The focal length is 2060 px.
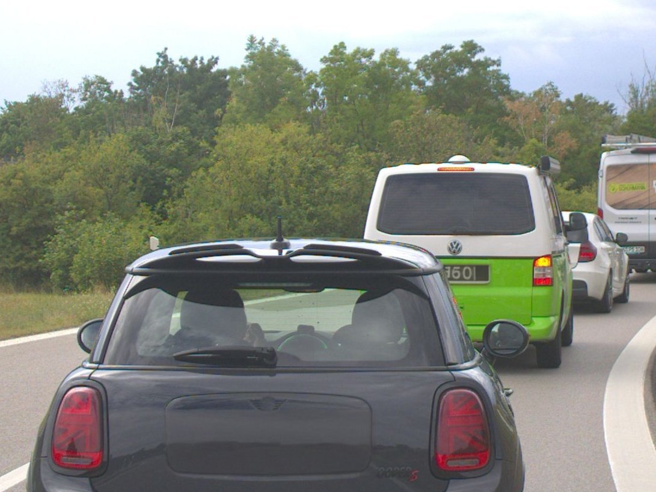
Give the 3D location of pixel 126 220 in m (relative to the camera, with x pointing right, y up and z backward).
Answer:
(-5.39, 0.68, -55.06)

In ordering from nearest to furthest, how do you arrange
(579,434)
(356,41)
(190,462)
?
1. (190,462)
2. (579,434)
3. (356,41)

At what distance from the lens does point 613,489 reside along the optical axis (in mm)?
11221

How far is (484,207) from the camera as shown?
18728 millimetres

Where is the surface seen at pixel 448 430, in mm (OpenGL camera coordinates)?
(388, -595, -6658)

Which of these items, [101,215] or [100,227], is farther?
[101,215]

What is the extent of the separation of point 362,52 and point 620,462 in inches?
2328

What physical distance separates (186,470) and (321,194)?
5032 centimetres

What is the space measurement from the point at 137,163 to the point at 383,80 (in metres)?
9.64

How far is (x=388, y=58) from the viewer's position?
7222 centimetres

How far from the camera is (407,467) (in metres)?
6.78

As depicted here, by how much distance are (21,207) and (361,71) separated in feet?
51.6

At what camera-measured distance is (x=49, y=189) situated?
193ft

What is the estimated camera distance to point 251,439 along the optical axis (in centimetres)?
663

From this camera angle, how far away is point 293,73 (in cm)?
7119

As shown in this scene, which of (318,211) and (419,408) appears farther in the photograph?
(318,211)

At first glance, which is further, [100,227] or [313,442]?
[100,227]

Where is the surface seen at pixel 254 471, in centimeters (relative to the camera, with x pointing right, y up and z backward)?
(-24, -73, -671)

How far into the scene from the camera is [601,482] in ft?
38.1

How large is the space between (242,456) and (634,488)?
4977 millimetres

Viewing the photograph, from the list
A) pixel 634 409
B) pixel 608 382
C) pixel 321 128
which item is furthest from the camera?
pixel 321 128

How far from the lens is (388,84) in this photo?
72.1 meters

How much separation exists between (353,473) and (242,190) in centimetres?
4752
